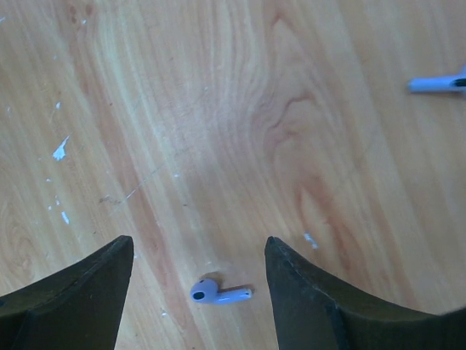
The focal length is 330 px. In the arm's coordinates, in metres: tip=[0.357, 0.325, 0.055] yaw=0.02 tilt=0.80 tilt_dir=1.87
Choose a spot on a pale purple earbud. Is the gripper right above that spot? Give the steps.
Pale purple earbud: at (204, 291)
Where the gripper would land: (218, 230)
Offset right in the picture ≈ -0.004 m
Offset up in the picture ≈ -0.030 m
Picture right, in the arm's axes = (cos(yaw), sin(yaw)) = (cos(0.02), sin(0.02)) = (1.000, 0.020)
Picture up, in the arm's axes = (-sin(yaw), cos(yaw)) = (-0.020, 1.000)
Move = offset right · picture right + offset up · picture up = -0.004 · (1.000, 0.020) + (-0.030) · (-0.020, 1.000) = (-0.003, -0.030) m
New position = tip + move = (0.357, 0.325) + (-0.003, -0.030) = (0.354, 0.295) m
Distance to move = √((-0.003)² + (-0.030)²) = 0.030 m
Lined up (within 0.02 m)? 0.030 ≥ 0.02, so no
